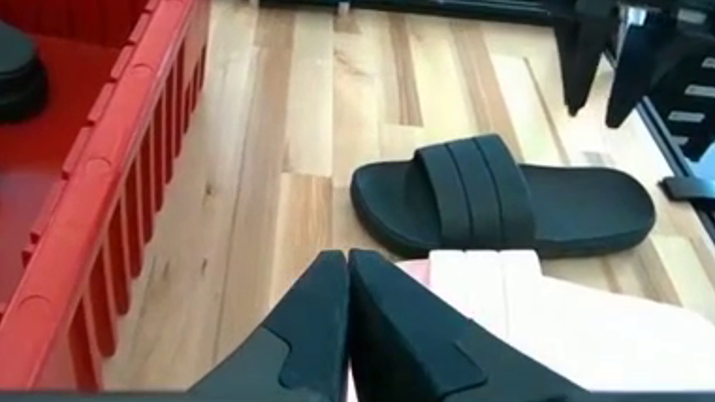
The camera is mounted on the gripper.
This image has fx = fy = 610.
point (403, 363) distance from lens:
7 cm
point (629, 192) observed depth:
53 cm
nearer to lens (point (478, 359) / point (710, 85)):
Point (478, 359)
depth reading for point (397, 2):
74 cm
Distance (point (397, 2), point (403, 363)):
72 cm
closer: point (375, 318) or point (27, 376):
Point (375, 318)
